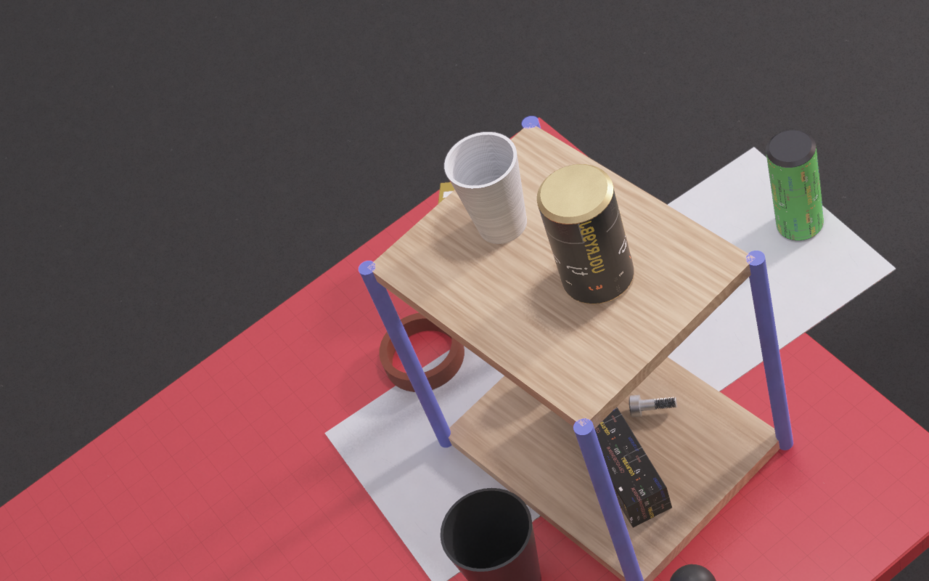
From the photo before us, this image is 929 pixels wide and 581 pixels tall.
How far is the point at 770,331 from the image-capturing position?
1530 mm

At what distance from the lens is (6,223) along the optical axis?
10.137 ft

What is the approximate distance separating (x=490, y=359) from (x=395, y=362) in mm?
434

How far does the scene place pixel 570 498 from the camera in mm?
1699

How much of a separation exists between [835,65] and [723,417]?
1290 millimetres

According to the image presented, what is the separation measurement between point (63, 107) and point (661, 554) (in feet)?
6.553

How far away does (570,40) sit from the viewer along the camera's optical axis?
9.932 ft

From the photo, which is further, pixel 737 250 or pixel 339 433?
pixel 339 433

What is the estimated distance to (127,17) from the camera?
3377 millimetres

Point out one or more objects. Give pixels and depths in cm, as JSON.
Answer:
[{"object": "cup", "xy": [493, 199], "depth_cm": 147.6}, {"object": "can", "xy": [586, 233], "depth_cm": 138.6}]

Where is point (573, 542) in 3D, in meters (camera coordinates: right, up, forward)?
(0.111, -0.259, 1.687)

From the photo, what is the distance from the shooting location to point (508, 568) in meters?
1.568

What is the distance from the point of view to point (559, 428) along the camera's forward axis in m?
1.754

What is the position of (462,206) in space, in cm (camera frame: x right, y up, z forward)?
(-0.2, 8.0, 157.6)

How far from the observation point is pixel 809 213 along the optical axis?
180.9 centimetres

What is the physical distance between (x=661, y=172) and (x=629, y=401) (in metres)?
1.114

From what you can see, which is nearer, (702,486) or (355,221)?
(702,486)

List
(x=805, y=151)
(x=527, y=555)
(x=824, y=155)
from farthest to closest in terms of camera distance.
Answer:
(x=824, y=155) → (x=805, y=151) → (x=527, y=555)
